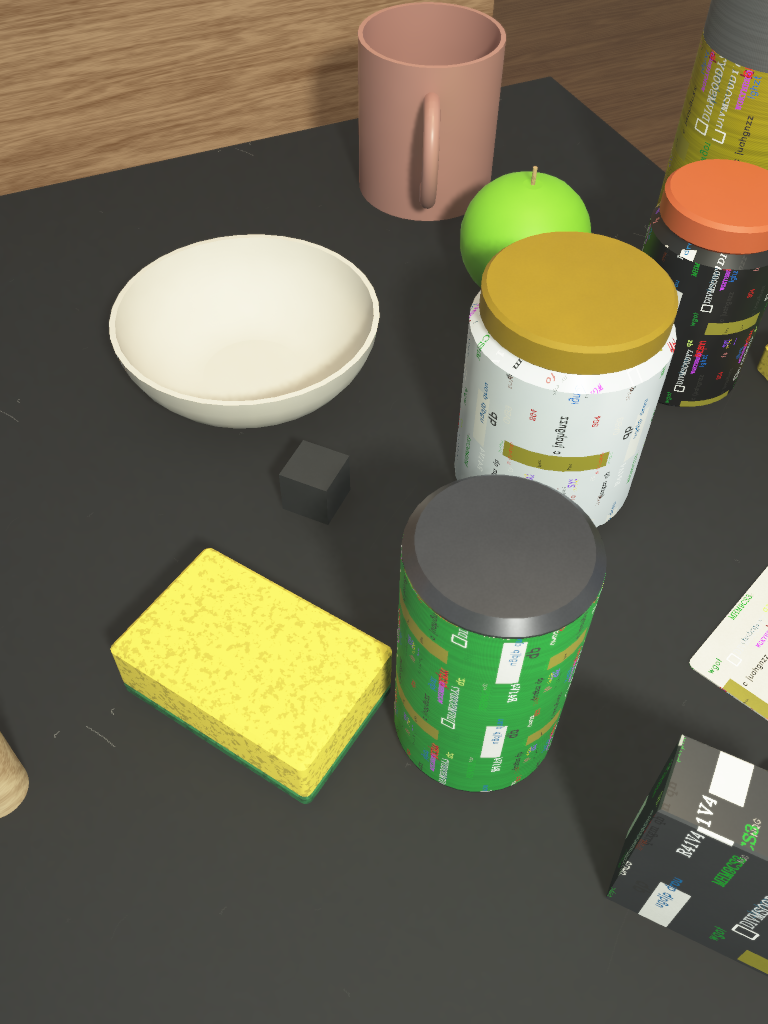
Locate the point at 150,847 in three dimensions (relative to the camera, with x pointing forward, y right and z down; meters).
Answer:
(0.359, -0.089, 0.128)

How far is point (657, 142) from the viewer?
1982 millimetres

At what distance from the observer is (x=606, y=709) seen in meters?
0.399

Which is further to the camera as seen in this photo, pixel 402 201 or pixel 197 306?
pixel 402 201

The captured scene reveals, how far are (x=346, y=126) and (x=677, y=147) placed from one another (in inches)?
11.27

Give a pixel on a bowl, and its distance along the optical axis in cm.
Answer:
(245, 329), 54.8 cm

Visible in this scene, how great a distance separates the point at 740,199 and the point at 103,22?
0.509 meters

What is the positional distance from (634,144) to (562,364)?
1.813 m

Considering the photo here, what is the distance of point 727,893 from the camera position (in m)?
0.302

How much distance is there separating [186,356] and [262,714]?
0.247m

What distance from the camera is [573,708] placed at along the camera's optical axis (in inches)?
15.70

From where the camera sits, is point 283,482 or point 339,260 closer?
point 283,482

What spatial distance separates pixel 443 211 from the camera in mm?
625

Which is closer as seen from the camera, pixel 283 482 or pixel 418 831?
pixel 418 831

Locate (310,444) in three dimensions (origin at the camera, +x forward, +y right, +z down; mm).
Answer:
(461, -36, -33)

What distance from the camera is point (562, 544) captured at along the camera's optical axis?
0.985ft

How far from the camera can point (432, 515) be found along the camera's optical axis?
0.307 m

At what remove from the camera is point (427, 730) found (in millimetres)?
347
